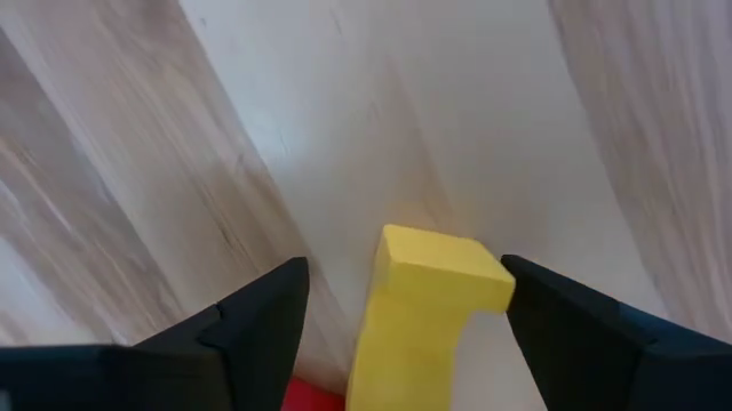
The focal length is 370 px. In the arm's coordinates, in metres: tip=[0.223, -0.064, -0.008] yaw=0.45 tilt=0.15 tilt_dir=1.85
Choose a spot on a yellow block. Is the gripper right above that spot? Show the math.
Yellow block: at (423, 308)
Where the gripper would land: (403, 273)
Offset right in the image: about 0.001 m
Offset up in the image: about 0.002 m
Image right, in the arm's axes = (cos(yaw), sin(yaw)) = (cos(0.45), sin(0.45)) = (0.900, 0.435)
Image up, in the arm's axes = (-sin(yaw), cos(yaw)) = (-0.435, 0.900)
Move = offset right * image right + offset up * image up = 0.001 * (0.900, 0.435) + 0.002 * (-0.435, 0.900) = (0.000, 0.002) m
Goal = tip + move = (0.223, -0.064) + (0.000, 0.002) = (0.223, -0.062) m
Length of the move = sqrt(0.000^2 + 0.002^2) = 0.002 m
Lined up (within 0.02 m)? 0.002 < 0.02, so yes
